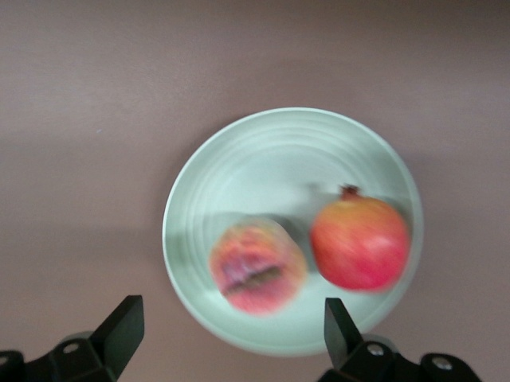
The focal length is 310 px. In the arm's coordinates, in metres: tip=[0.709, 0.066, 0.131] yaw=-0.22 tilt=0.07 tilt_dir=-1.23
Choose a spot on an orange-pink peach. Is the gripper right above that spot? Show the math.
Orange-pink peach: pixel (258, 266)
Going straight down, the gripper lands at: (238, 257)
Offset right in the image ≈ 0.015 m
Offset up in the image ≈ -0.007 m
Image right, in the arm's axes = (cos(yaw), sin(yaw)) = (cos(-0.22), sin(-0.22)) = (0.976, -0.218)
Image up, in the arm's axes = (-sin(yaw), cos(yaw)) = (0.218, 0.976)
Move = offset right × image right + offset up × image up = 0.015 × (0.976, -0.218) + (-0.007) × (0.218, 0.976) = (0.013, -0.010) m
New position = tip + move = (0.709, 0.066) + (0.013, -0.010) = (0.722, 0.056) m
Length of the move = √(0.013² + (-0.010)²) = 0.016 m
Lined up (within 0.02 m)? 0.016 < 0.02, so yes
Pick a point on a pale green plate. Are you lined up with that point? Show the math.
Pale green plate: pixel (239, 174)
Going straight down, the gripper lands at: (238, 257)
Offset right in the image ≈ 0.001 m
Offset up in the image ≈ 0.055 m
Image right, in the arm's axes = (cos(yaw), sin(yaw)) = (cos(-0.22), sin(-0.22)) = (0.976, -0.218)
Image up, in the arm's axes = (-sin(yaw), cos(yaw)) = (0.218, 0.976)
Move = offset right × image right + offset up × image up = 0.001 × (0.976, -0.218) + 0.055 × (0.218, 0.976) = (0.013, 0.053) m
New position = tip + move = (0.709, 0.066) + (0.013, 0.053) = (0.722, 0.119) m
Length of the move = √(0.013² + 0.053²) = 0.055 m
Lined up (within 0.02 m)? 0.055 ≥ 0.02, so no
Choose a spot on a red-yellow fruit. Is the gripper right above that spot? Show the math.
Red-yellow fruit: pixel (359, 242)
Going straight down, the gripper lands at: (238, 257)
Offset right in the image ≈ 0.089 m
Offset up in the image ≈ 0.012 m
Image right, in the arm's axes = (cos(yaw), sin(yaw)) = (cos(-0.22), sin(-0.22)) = (0.976, -0.218)
Image up, in the arm's axes = (-sin(yaw), cos(yaw)) = (0.218, 0.976)
Move = offset right × image right + offset up × image up = 0.089 × (0.976, -0.218) + 0.012 × (0.218, 0.976) = (0.089, -0.008) m
New position = tip + move = (0.709, 0.066) + (0.089, -0.008) = (0.798, 0.058) m
Length of the move = √(0.089² + (-0.008)²) = 0.089 m
Lined up (within 0.02 m)? 0.089 ≥ 0.02, so no
